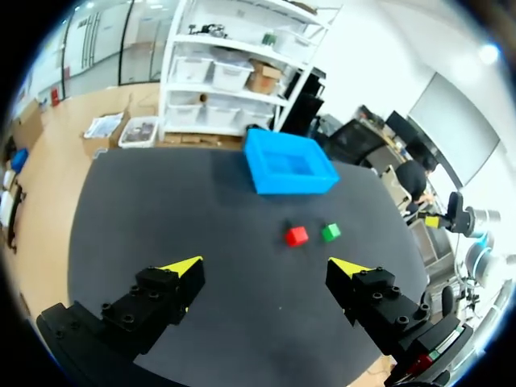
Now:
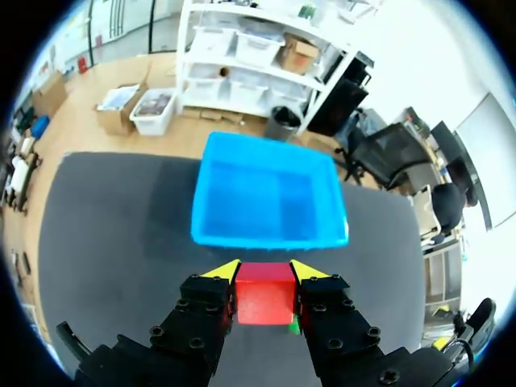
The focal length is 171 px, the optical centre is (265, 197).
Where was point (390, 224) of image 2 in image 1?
[362, 184]
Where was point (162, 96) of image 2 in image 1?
[144, 124]
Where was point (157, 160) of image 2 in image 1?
[206, 150]
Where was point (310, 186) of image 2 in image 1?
[305, 162]
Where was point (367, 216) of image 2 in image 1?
[344, 179]
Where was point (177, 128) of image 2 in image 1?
hidden
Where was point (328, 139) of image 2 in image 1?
hidden
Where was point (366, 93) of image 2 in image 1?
[322, 102]
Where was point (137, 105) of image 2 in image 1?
[123, 132]
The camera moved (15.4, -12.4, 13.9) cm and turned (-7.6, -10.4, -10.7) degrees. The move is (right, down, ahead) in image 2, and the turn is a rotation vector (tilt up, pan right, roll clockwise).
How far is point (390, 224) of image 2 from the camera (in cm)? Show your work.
Match in image 1: (362, 184)
Lens distortion: too large to triangulate
Depth ≈ 40.4 cm
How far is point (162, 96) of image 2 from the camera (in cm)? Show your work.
Match in image 1: (144, 124)
Lens distortion: too large to triangulate
Depth ≈ 104.5 cm
